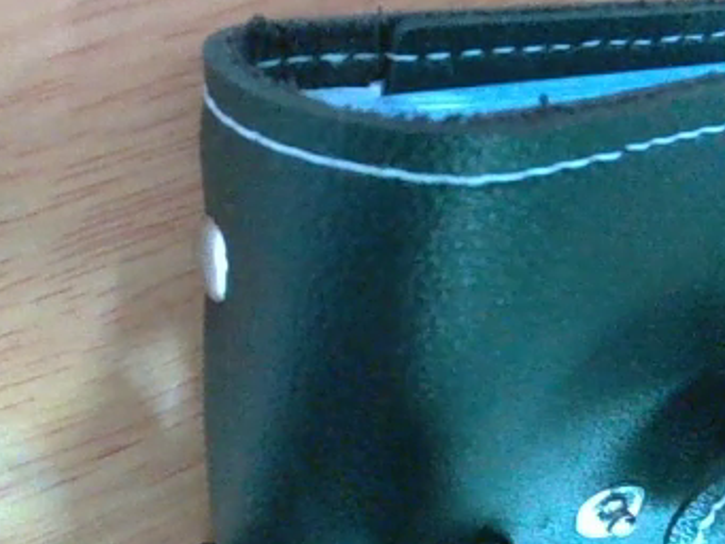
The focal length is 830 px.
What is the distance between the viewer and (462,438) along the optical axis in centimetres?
7.0

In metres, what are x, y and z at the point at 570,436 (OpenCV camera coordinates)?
(0.020, 0.016, 0.080)

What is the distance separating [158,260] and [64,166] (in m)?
0.012

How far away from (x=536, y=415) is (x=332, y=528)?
0.81 inches

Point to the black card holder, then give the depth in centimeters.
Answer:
(528, 300), 6.4 centimeters

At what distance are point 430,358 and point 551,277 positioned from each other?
0.037ft

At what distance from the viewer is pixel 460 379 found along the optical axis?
0.065 metres

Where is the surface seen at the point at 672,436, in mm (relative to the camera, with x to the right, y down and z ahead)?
(33, 18, 89)

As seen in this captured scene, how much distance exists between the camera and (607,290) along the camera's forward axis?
0.069 metres

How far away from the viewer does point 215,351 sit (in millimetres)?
67

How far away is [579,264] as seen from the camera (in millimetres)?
65

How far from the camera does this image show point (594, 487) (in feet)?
0.285

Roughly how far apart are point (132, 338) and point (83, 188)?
1.6 centimetres

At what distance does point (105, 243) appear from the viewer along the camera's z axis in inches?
2.68

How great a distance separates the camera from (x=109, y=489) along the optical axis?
0.083m
